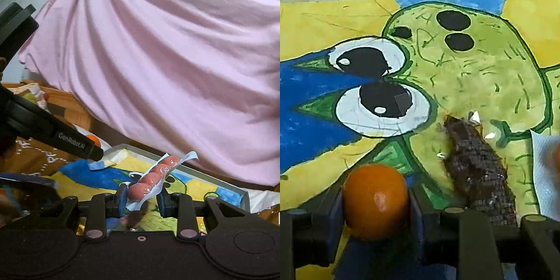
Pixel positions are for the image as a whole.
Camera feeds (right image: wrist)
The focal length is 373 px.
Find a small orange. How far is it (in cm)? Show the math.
Position in the image: (375, 200)
Opposite edges: (376, 164), (376, 240)
Apparent size = 240 − 164 = 76 px
Real size ≈ 3.0 cm
Distance from the camera = focal length × real size / apparent size = 373 × 3.0 / 76 = 14.7 cm
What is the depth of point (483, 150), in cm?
18.4
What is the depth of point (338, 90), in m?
0.228
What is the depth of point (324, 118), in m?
0.213
